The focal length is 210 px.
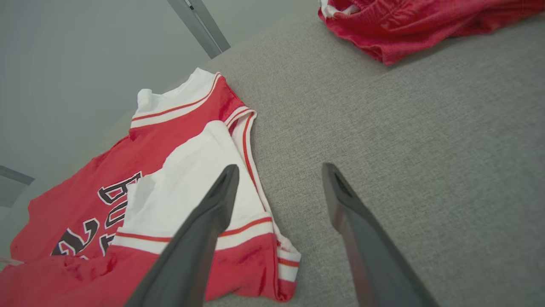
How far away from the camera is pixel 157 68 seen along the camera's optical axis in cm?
64.8

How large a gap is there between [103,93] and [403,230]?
2.835 feet

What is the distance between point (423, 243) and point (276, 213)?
0.09 meters

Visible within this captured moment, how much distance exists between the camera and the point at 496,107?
135mm

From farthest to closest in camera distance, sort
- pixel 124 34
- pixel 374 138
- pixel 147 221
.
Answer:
pixel 124 34
pixel 147 221
pixel 374 138

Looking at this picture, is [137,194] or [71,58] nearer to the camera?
[137,194]

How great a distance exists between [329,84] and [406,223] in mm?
138

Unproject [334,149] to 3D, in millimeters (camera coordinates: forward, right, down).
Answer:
(167, 50, -3)

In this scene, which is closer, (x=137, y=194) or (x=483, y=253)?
(x=483, y=253)

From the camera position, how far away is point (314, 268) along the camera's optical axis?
134 mm

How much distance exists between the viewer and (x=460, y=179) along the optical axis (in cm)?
12.4

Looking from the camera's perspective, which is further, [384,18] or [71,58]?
[71,58]

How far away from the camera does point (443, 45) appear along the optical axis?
0.18 m

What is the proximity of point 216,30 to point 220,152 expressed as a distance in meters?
0.56

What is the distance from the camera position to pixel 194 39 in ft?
2.01

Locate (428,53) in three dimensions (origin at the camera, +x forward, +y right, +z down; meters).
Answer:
(0.178, 0.137, -0.087)

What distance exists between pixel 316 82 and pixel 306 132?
0.06m

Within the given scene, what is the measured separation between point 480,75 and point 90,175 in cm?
45.4

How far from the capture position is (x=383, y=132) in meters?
0.16

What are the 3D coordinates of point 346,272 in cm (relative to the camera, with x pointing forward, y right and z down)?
(12.7, 4.6, 7.2)

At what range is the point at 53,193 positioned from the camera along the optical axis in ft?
1.06

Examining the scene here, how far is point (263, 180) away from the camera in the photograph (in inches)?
7.03

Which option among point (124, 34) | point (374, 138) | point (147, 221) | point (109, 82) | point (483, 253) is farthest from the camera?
point (109, 82)
